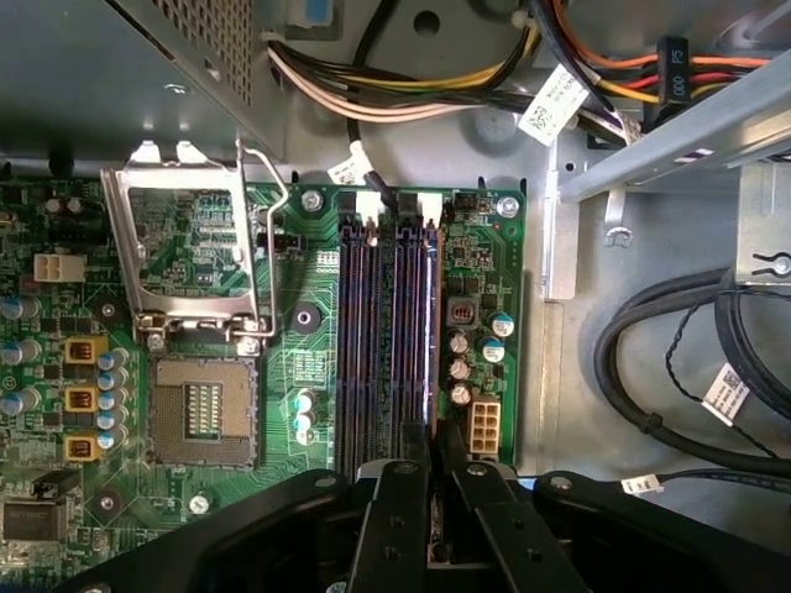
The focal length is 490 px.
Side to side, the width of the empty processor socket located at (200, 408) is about 4.1 centimeters.
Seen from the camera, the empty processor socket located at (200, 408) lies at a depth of 18.3 centimeters.
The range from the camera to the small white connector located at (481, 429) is 17.3 centimeters.
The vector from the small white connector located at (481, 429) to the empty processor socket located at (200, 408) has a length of 10.4 centimeters.
